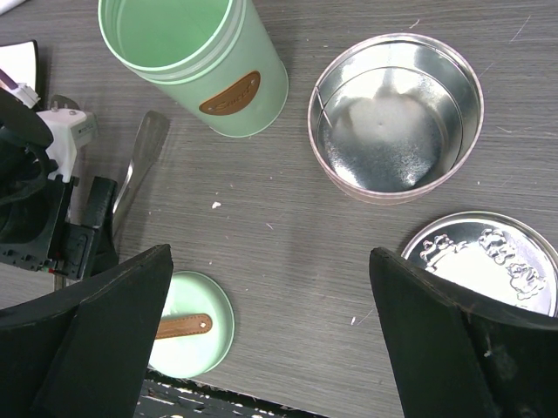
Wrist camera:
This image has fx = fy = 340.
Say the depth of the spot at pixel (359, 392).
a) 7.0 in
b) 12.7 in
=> b
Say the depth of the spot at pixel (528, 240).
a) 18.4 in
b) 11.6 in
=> b
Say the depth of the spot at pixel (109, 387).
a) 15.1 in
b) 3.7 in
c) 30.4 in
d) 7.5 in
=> b
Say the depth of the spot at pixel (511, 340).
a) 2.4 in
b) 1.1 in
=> a
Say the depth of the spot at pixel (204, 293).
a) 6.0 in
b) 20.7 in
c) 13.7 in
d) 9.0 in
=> c
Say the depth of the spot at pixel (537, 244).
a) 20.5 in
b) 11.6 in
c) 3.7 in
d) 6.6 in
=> b
